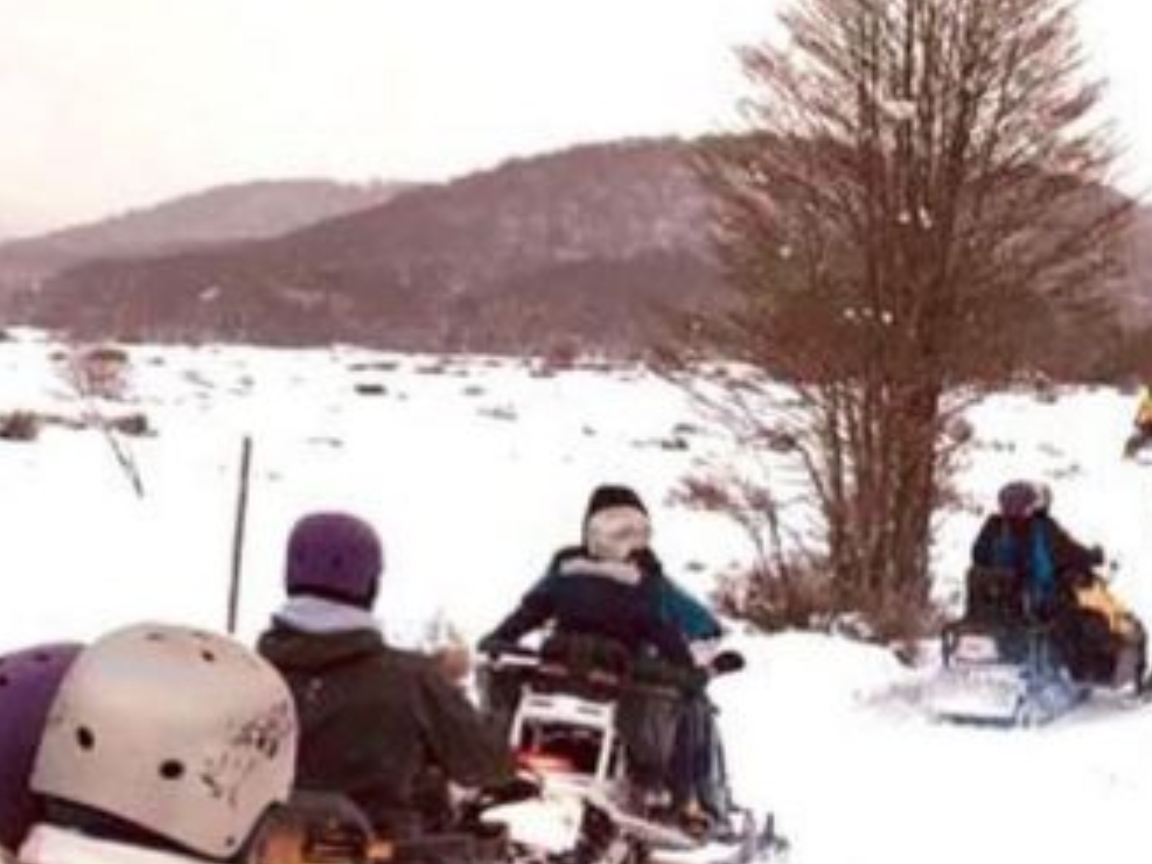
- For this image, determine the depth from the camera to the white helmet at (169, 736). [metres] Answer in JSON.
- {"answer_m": 4.34}
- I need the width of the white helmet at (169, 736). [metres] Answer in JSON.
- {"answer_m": 0.21}
